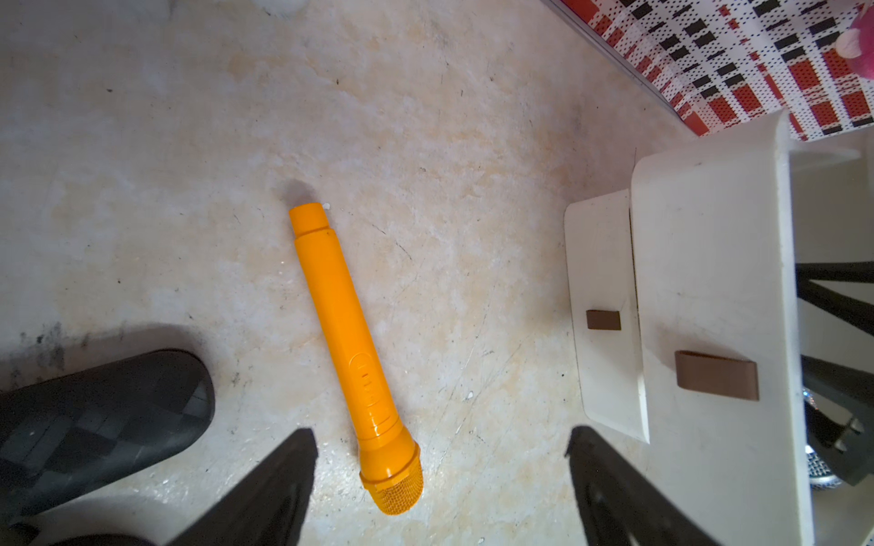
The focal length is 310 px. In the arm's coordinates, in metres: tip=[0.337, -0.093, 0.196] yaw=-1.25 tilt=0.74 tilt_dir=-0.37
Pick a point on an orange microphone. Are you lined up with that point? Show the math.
Orange microphone: pixel (347, 341)
Going straight down, the gripper lands at: (338, 358)
Offset right in the image ≈ 0.006 m
Offset up in the image ≈ 0.012 m
Image right, in the arm's axes = (cos(yaw), sin(yaw)) = (cos(-1.25), sin(-1.25)) = (0.315, -0.949)
Image up, in the arm's axes = (-sin(yaw), cos(yaw)) = (0.949, 0.315)
Move = offset right · image right + offset up · image up = 0.006 · (0.315, -0.949) + 0.012 · (0.949, 0.315) = (0.013, -0.002) m
New position = tip + move = (0.337, -0.093) + (0.013, -0.002) = (0.350, -0.095) m
Length of the move = √(0.013² + (-0.002)²) = 0.013 m
Lined up (within 0.02 m)? 0.013 < 0.02, so yes
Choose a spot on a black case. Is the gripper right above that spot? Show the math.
Black case: pixel (104, 406)
Going straight down, the gripper lands at: (338, 358)
Offset right in the image ≈ -0.122 m
Offset up in the image ≈ -0.011 m
Image right, in the arm's axes = (cos(yaw), sin(yaw)) = (cos(-1.25), sin(-1.25)) = (0.315, -0.949)
Image up, in the arm's axes = (-sin(yaw), cos(yaw)) = (0.949, 0.315)
Move = offset right · image right + offset up · image up = -0.122 · (0.315, -0.949) + (-0.011) · (0.949, 0.315) = (-0.049, 0.112) m
New position = tip + move = (0.337, -0.093) + (-0.049, 0.112) = (0.288, 0.019) m
Length of the move = √((-0.049)² + 0.112²) = 0.122 m
Lined up (within 0.02 m)? 0.122 ≥ 0.02, so no
